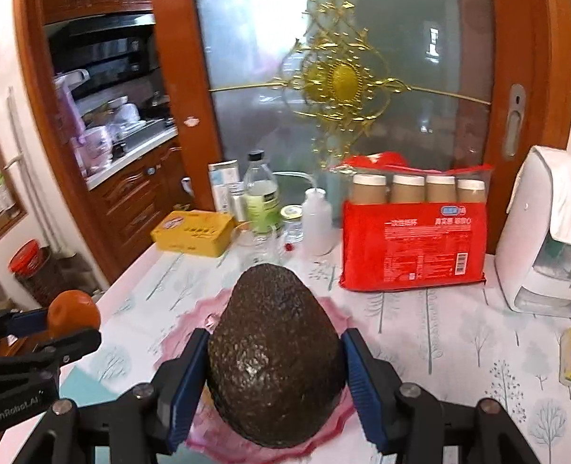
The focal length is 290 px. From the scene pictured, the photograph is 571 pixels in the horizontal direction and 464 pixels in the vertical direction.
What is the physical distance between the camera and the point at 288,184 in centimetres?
65.6

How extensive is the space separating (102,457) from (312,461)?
12.06 inches

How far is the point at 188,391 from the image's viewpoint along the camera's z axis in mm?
76

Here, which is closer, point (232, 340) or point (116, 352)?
point (232, 340)

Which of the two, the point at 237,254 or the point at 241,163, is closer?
the point at 237,254

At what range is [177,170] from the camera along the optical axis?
1.74 metres

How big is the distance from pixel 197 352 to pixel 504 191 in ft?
2.07

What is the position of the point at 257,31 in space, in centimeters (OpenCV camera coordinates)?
(-5.3, -42.8, 50.3)

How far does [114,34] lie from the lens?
1.39 meters

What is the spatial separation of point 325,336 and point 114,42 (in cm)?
232.9

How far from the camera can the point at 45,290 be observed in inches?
40.12

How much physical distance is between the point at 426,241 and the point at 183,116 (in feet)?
1.98

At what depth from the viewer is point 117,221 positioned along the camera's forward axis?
4.360 feet

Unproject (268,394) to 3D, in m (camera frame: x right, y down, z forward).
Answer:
(-0.005, 0.052, 0.083)

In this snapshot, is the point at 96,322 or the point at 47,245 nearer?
the point at 96,322

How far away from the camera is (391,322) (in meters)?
0.44

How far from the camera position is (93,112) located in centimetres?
138.9

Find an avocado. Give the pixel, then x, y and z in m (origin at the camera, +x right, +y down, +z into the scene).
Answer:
[275,361], at (-0.003, 0.043, 0.089)
